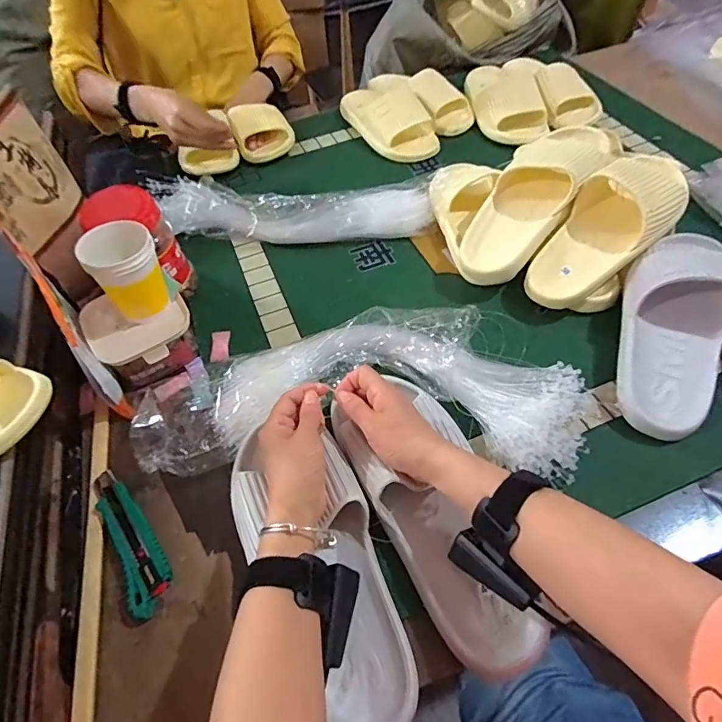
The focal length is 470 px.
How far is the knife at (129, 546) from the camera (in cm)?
44.3
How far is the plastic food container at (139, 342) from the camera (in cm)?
56.0
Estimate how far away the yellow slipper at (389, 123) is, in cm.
83.6
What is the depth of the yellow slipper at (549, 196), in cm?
60.0
